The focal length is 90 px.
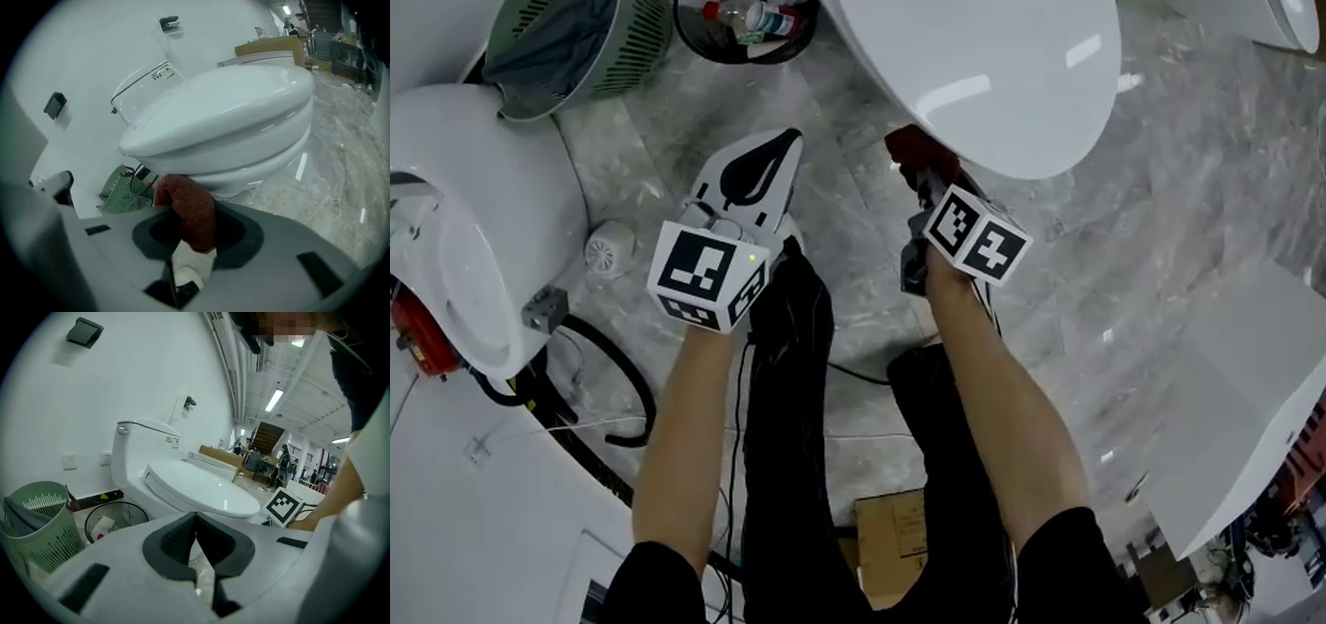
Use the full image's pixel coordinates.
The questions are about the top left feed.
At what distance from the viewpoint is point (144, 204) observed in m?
0.55

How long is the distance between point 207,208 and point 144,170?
0.97 meters

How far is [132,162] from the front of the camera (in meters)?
0.76

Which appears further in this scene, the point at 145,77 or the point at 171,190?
the point at 145,77

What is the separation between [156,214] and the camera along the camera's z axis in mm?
65

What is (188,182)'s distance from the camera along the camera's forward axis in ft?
0.30

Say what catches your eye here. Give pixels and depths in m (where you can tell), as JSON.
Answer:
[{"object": "red-brown cloth", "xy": [189, 210], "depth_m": 0.074}, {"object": "toilet", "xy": [231, 122]}]

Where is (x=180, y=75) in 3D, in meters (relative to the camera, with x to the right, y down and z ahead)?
(-0.099, -0.437, 0.402)

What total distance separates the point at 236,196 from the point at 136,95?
0.69m

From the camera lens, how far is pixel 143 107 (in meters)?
0.38

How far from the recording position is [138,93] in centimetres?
35.3

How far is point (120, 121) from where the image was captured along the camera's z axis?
58.5 cm

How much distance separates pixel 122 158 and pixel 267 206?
107.8 centimetres

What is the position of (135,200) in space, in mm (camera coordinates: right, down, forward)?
(-415, 291, 497)

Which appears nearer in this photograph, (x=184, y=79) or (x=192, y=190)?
(x=192, y=190)

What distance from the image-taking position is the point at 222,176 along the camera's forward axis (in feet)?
0.29

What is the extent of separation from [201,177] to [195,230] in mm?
52

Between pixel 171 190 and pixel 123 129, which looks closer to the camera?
pixel 171 190
